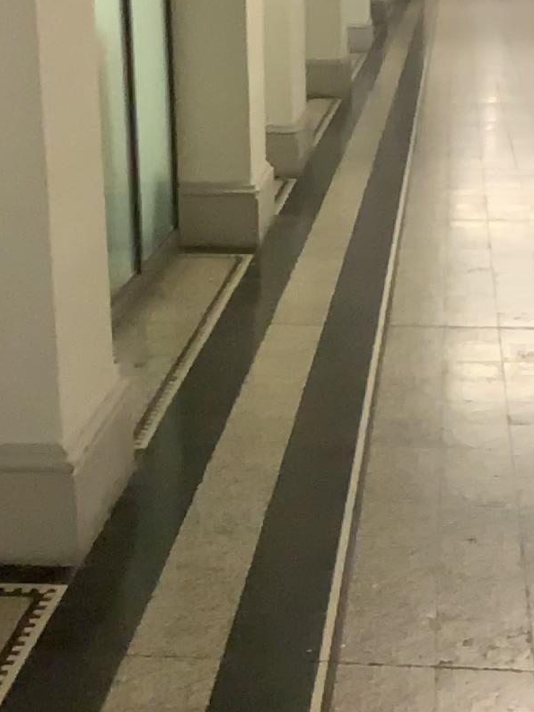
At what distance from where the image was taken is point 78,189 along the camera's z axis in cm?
333

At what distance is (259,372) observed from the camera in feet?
15.6

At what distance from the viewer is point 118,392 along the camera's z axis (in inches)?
178

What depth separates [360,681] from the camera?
2879mm

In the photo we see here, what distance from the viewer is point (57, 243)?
3.26 meters

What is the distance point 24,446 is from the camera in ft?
11.1

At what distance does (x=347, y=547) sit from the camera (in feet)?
11.4

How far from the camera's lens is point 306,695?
2836mm
